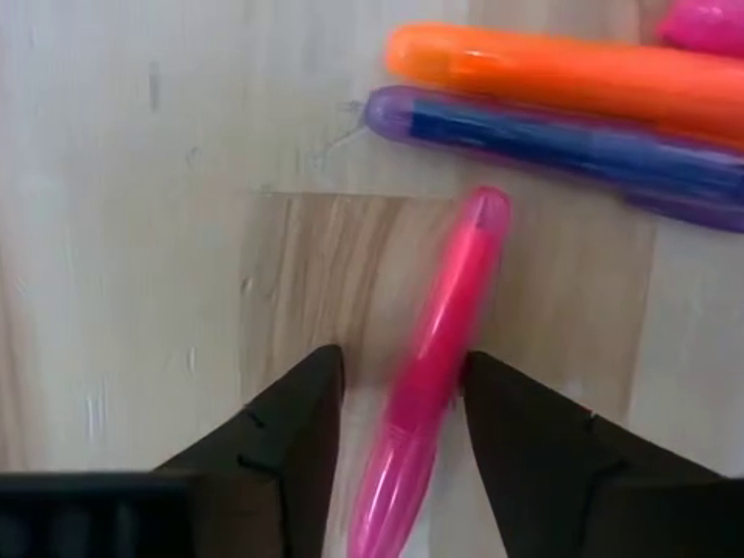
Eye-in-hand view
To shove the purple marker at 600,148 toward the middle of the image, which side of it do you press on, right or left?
right
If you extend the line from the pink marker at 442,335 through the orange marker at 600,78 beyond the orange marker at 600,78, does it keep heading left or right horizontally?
right
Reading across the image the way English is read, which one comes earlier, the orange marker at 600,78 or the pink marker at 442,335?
the pink marker
